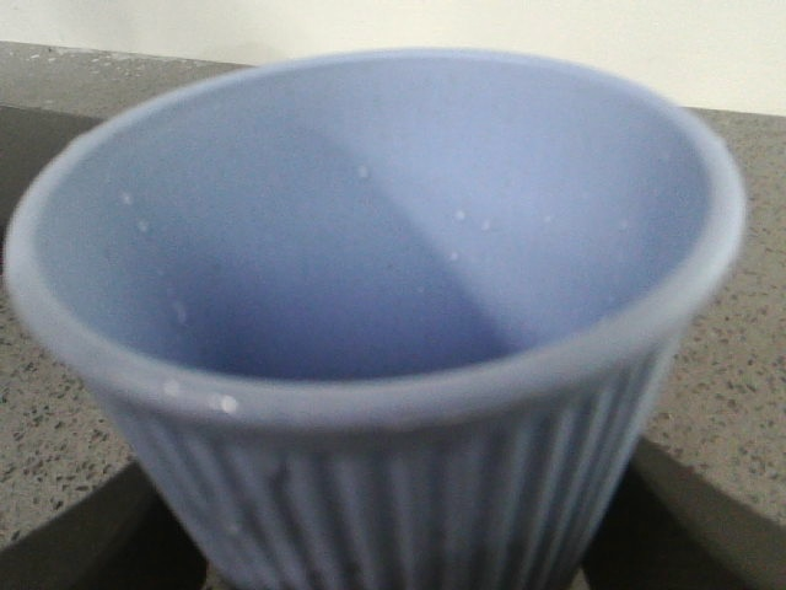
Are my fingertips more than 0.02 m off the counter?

yep

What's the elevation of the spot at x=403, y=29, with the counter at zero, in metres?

approximately 0.028 m

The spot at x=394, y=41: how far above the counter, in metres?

approximately 0.021 m

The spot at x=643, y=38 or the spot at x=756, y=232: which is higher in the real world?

the spot at x=643, y=38

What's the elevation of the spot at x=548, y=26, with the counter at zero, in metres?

approximately 0.035 m

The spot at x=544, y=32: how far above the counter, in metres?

approximately 0.032 m

